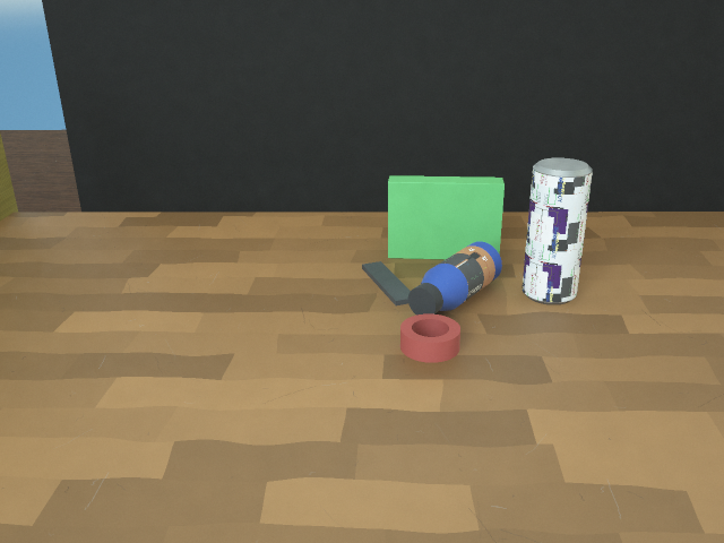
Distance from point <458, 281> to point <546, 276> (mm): 88
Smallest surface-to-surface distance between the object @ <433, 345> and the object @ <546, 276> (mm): 110
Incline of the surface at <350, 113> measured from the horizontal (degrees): 90
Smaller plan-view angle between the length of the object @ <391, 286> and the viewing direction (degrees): 20
